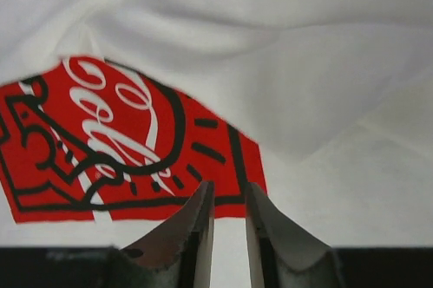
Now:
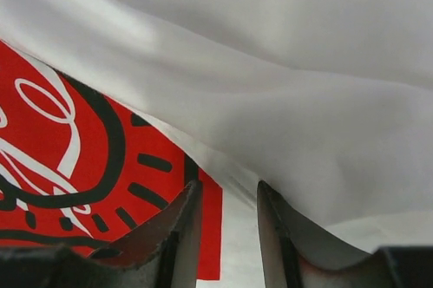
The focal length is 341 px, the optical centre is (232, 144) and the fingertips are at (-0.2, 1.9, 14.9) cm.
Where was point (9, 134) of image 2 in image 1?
[115, 125]
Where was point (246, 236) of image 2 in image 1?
[284, 170]
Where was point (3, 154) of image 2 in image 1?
[112, 141]
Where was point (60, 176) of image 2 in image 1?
[148, 149]
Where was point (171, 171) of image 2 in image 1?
[218, 127]
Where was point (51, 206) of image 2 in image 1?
[145, 173]
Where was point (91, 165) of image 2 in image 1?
[165, 136]
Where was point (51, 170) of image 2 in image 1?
[142, 146]
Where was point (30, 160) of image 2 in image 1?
[129, 141]
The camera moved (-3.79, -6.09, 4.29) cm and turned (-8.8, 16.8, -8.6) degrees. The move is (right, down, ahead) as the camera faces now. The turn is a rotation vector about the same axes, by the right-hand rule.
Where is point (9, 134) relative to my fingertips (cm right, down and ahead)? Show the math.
Match in image 1: (115, 125)
Lens distortion: small
Without the rotation = (115, 125) rotated by (8.8, -16.8, 8.6) degrees = (-9, 34)
Parallax in y = 34 - 134 = -100 px
Pixels from centre = 34 - 144 = -110 px
Depth = (focal length * move down - pixels from centre * move ahead) / parallax = (341 * (-6.09) - (-110) * 4.29) / (-100) = (-2076.69 - (-471.9)) / (-100) = -1604.79 / (-100) = 16.0 cm
Right of the camera = (x - centre x) * depth / focal length = (9 - 232) * 16.0 / 341 = -10.5 cm
Down from the camera = (y - centre y) * depth / focal length = (134 - 144) * 16.0 / 341 = -0.5 cm
From the fingertips = (right, down, depth) - fingertips = (-10.5, -0.5, 16.0) - (-0.2, 1.9, 14.9) = (-10.3, -2.4, 1.1) cm
Would closing now pinch that exact spot? no
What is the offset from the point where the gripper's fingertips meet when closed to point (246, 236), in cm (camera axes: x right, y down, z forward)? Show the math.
Match in image 1: (284, 170)
Lens distortion: small
Without the rotation = (284, 170) rotated by (8.8, -16.8, 8.6) degrees = (183, 117)
Parallax in y = 117 - 236 = -119 px
Pixels from centre = 117 - 144 = -27 px
Depth = (focal length * move down - pixels from centre * move ahead) / parallax = (341 * (-6.09) - (-27) * 4.29) / (-119) = (-2076.69 - (-115.83)) / (-119) = -1960.86 / (-119) = 16.5 cm
Right of the camera = (x - centre x) * depth / focal length = (246 - 232) * 16.5 / 341 = 0.7 cm
Down from the camera = (y - centre y) * depth / focal length = (236 - 144) * 16.5 / 341 = 4.5 cm
From the fingertips = (right, down, depth) - fingertips = (0.7, 4.5, 16.5) - (-0.2, 1.9, 14.9) = (0.9, 2.6, 1.6) cm
Would closing now pinch that exact spot? no
